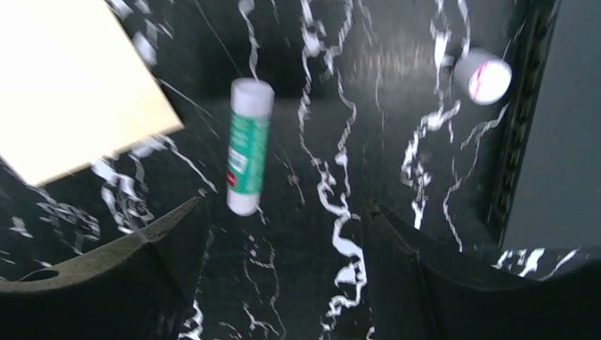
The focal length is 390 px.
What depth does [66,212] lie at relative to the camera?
0.247 meters

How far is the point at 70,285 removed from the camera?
6.7cm

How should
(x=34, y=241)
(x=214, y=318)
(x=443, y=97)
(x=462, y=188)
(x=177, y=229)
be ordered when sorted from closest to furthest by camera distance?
(x=177, y=229) < (x=443, y=97) < (x=462, y=188) < (x=34, y=241) < (x=214, y=318)

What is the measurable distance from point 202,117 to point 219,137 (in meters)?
0.015

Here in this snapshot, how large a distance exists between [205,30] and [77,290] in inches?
6.00

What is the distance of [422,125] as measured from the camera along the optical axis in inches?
8.52

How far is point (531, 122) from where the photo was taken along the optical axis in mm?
189

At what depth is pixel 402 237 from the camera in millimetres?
100

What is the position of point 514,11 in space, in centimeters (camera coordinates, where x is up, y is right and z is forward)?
(7.7, 10.4, 18.4)

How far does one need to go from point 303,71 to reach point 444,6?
2.96 inches

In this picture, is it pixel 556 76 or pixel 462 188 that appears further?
pixel 462 188

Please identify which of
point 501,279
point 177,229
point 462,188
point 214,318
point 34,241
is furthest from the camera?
point 214,318

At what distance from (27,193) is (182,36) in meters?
0.146

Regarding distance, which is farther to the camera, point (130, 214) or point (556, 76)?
point (130, 214)

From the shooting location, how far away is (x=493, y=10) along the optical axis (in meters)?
0.184

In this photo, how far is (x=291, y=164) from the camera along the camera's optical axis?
0.229m

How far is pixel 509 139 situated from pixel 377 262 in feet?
0.456

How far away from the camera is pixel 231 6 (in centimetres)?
18.2

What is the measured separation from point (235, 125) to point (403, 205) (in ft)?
0.391

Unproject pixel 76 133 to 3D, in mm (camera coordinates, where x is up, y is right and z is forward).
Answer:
(20, -126, 215)

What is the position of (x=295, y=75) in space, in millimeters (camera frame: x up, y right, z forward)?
(49, -3, 200)

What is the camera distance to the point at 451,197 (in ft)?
0.798
